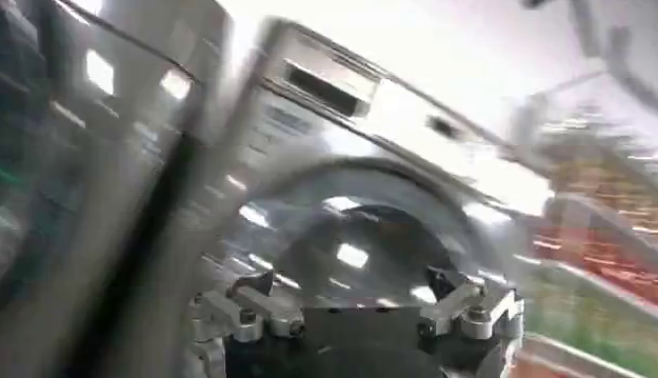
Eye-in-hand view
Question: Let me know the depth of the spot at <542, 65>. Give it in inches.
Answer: 82.7

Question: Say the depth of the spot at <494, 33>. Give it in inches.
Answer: 77.8

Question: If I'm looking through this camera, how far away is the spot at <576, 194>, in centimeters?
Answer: 163.3

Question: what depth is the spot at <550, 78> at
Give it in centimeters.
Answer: 211.3

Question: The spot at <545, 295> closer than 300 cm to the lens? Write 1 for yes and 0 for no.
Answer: 1

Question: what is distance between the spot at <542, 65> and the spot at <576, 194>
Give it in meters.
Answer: 0.915

